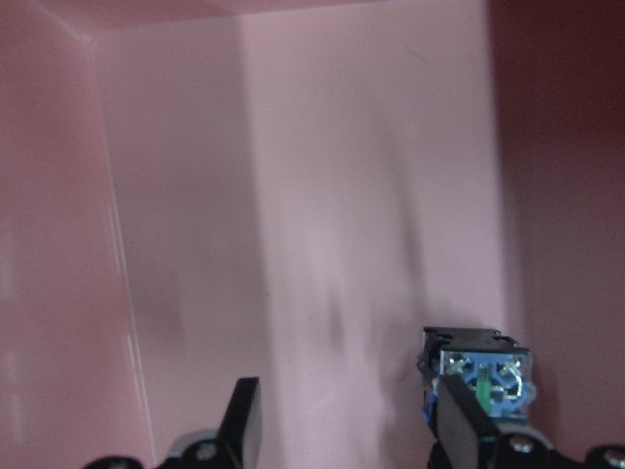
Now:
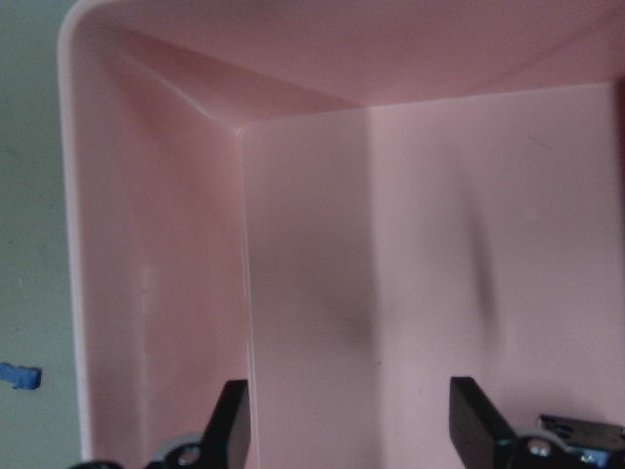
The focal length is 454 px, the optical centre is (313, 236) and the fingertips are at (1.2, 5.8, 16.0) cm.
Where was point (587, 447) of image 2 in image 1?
[465, 350]
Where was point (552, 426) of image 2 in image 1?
[434, 336]
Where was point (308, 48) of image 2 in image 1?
out of view
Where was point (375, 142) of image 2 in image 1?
[250, 56]
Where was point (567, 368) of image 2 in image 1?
[448, 281]
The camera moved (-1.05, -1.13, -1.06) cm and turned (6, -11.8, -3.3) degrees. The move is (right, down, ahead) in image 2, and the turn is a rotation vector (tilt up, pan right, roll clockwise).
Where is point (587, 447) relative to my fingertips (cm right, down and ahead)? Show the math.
Match in image 1: (465, 350)
Lens distortion: small, but the shift is too small to rely on once the turn is undone
Depth ~ 15.5 cm
Right of the camera = (x - centre x) * depth / focal length = (587 - 313) * 15.5 / 454 = 9.4 cm
Down from the camera = (y - centre y) * depth / focal length = (447 - 236) * 15.5 / 454 = 7.2 cm
Offset = (right, down, depth) - fingertips = (9.4, 7.2, 15.5) - (1.2, 5.8, 16.0) = (8.2, 1.4, -0.5) cm
Between the fingers? no
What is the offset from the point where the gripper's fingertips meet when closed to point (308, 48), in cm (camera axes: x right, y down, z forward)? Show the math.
Match in image 1: out of view, so can't triangulate
Depth ~ 14.2 cm
Right of the camera = (x - centre x) * depth / focal length = (308 - 313) * 14.2 / 454 = -0.2 cm
Down from the camera = (y - centre y) * depth / focal length = (48 - 236) * 14.2 / 454 = -5.9 cm
Offset = (right, down, depth) - fingertips = (-0.2, -5.9, 14.2) - (1.2, 5.8, 16.0) = (-1.4, -11.7, -1.8) cm
Between the fingers? no
